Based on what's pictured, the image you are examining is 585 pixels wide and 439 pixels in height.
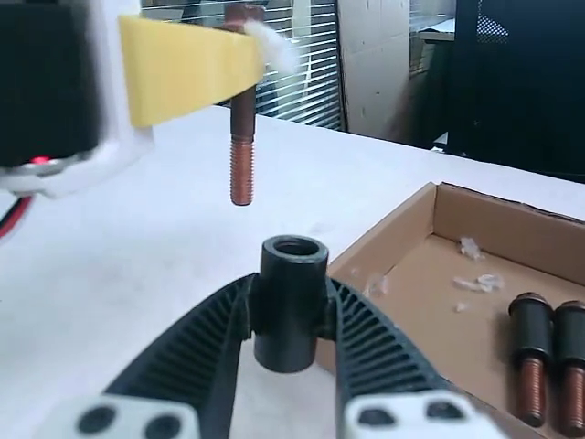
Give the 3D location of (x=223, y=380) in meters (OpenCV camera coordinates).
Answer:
(-0.017, 0.036, 0.094)

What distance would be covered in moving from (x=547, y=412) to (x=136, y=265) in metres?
0.265

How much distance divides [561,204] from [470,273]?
0.160 meters

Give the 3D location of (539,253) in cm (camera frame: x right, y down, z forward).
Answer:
(16.5, 2.3, 28.2)

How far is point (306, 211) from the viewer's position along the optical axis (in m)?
0.365

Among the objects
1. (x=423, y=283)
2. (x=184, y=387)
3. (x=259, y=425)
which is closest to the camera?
(x=184, y=387)

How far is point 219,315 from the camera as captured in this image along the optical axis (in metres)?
0.110

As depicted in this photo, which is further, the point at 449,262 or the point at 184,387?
the point at 449,262

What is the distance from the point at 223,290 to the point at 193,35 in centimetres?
7.2

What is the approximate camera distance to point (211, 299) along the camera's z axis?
4.62 inches

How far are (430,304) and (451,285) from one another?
2.5cm

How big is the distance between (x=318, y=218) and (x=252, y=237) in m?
0.062

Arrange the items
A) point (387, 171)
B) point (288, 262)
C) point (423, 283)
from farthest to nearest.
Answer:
point (387, 171) → point (423, 283) → point (288, 262)

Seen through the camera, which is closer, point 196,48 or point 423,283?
point 196,48

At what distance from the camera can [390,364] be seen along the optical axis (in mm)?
91

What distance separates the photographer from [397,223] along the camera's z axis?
0.287 meters

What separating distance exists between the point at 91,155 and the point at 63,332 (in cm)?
19.8

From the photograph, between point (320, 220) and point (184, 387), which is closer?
point (184, 387)

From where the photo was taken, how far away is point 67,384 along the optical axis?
21.6 centimetres

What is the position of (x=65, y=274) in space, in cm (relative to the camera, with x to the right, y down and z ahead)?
(-16.3, 3.9, 29.1)

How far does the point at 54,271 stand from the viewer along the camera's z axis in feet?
0.967

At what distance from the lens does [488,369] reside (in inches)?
8.73

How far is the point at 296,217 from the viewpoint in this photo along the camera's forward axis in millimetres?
357
